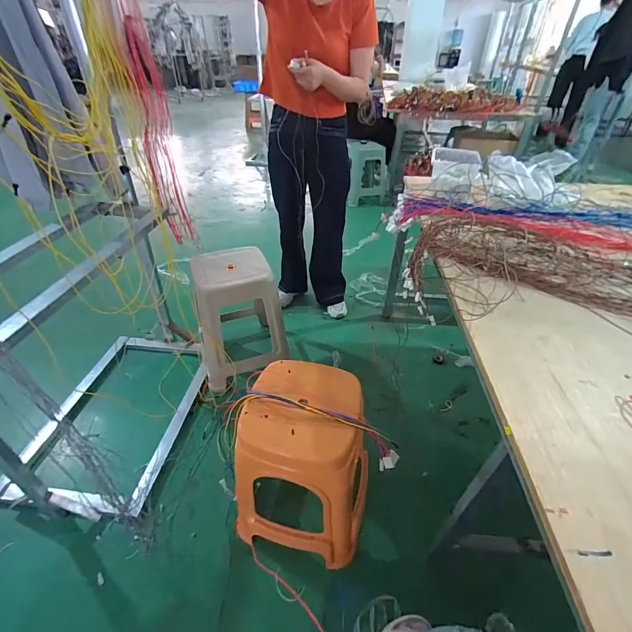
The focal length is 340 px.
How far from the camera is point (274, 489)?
105.2 cm

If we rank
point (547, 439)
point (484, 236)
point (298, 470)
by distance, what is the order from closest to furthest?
point (547, 439) < point (298, 470) < point (484, 236)

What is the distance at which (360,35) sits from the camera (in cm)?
113.4

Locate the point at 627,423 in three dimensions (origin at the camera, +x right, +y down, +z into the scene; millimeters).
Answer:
(454, 156, 502)

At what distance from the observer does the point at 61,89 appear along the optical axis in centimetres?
106.8

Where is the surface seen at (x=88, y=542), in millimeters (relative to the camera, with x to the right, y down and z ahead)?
(-631, 626, 955)

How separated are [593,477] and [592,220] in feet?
2.988

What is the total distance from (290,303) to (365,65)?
1.098m

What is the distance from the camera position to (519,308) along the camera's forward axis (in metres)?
0.701

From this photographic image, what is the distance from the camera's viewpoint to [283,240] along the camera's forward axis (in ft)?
5.572

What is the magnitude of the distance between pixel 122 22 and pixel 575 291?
1.367 meters

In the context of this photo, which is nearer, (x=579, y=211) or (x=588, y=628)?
(x=588, y=628)

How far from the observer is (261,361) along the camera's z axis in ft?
4.425

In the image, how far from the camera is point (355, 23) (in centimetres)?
110.8

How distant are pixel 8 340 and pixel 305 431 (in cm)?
61.2

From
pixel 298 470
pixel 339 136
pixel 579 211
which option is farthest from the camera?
pixel 339 136

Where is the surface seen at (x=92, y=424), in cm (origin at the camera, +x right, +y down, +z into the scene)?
(-82.4, 40.1, 126.9)

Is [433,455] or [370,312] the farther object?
[370,312]

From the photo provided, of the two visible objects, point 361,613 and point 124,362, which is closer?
point 361,613

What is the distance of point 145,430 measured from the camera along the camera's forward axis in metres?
1.376

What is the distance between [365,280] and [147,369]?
1.196 meters

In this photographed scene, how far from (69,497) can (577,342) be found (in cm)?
132.0

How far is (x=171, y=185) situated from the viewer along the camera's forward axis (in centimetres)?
124.2
